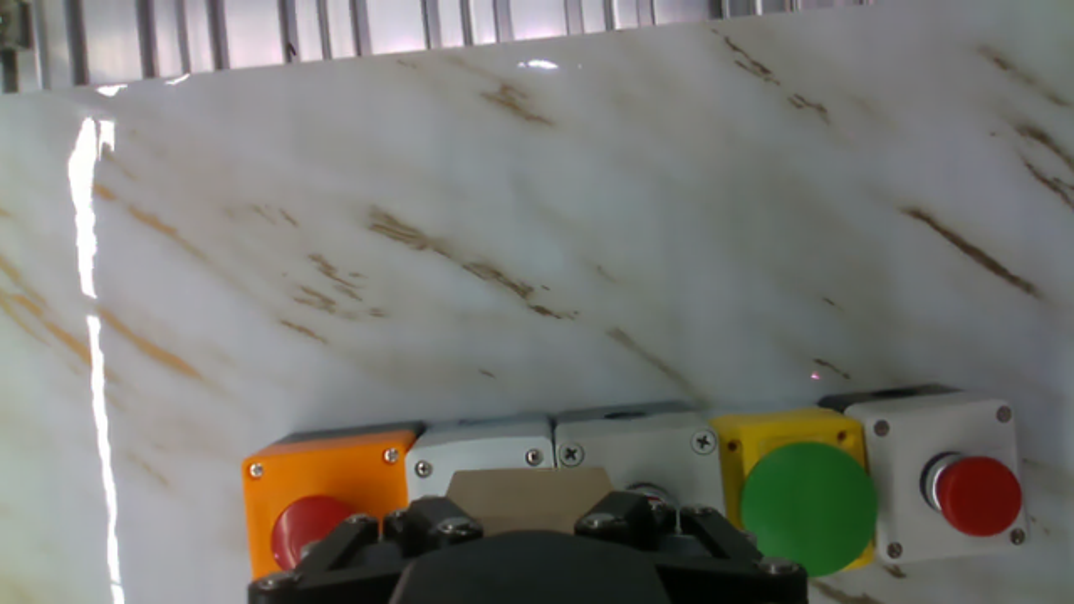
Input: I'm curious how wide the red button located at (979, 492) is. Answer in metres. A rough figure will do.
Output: 0.03 m
